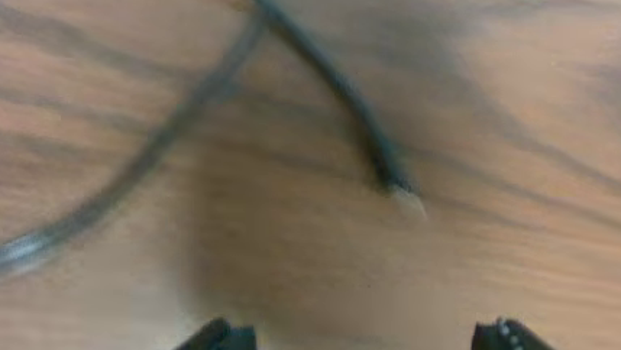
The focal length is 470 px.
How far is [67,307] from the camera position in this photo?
0.492 feet

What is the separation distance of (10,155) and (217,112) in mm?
63

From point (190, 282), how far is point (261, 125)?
56 mm

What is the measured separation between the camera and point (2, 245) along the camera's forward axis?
0.496ft

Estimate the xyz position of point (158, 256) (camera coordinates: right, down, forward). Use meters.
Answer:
(-0.047, 0.026, 0.153)

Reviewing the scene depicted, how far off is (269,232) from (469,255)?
0.069 m

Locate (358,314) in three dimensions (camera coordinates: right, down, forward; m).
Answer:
(0.016, 0.046, 0.155)

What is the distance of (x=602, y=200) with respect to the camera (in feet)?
0.542

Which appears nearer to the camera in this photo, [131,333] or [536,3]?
[131,333]

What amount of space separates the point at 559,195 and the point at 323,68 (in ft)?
0.321

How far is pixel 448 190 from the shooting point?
0.531 feet

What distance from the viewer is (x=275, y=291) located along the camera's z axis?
0.154 metres

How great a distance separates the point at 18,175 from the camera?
15.4cm

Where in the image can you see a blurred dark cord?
[388,178]

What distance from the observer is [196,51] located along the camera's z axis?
0.532 ft

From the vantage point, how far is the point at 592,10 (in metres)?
0.174
